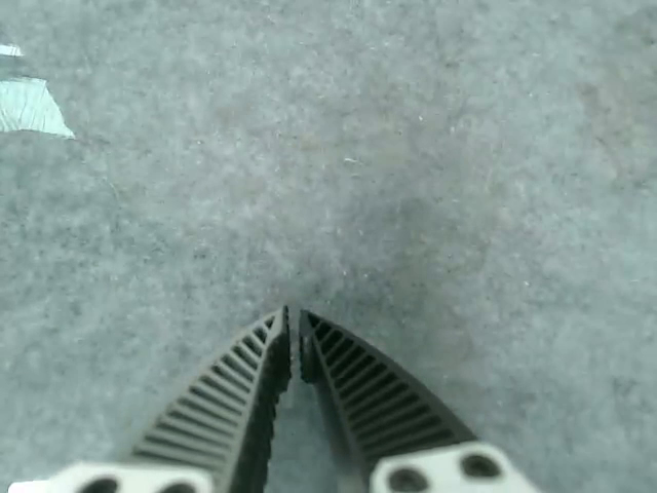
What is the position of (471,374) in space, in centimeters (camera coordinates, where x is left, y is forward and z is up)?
(-4.9, 15.1, -4.2)

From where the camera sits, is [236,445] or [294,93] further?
[294,93]

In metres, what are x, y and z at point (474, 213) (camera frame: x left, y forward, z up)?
(-0.053, 0.158, 0.010)

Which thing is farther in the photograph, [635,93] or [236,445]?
[635,93]

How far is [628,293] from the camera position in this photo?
160 millimetres

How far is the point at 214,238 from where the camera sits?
0.491 ft

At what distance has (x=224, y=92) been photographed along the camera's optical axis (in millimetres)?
156

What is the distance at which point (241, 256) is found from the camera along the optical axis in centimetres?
15.0

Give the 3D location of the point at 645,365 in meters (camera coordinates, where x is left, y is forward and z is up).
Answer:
(-0.110, 0.157, -0.041)

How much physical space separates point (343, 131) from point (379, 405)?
92 mm

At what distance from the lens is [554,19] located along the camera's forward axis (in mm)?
161

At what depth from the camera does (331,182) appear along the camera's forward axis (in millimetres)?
156

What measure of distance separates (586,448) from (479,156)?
102 mm

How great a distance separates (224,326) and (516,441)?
0.328 ft

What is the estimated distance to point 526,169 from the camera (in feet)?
0.53

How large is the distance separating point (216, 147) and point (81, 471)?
10.2 cm

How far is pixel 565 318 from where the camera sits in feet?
0.51

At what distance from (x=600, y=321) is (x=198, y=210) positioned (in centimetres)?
13.9

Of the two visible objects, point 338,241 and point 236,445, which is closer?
point 236,445

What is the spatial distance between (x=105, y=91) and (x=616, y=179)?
17.6 centimetres

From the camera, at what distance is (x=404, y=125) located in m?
0.16
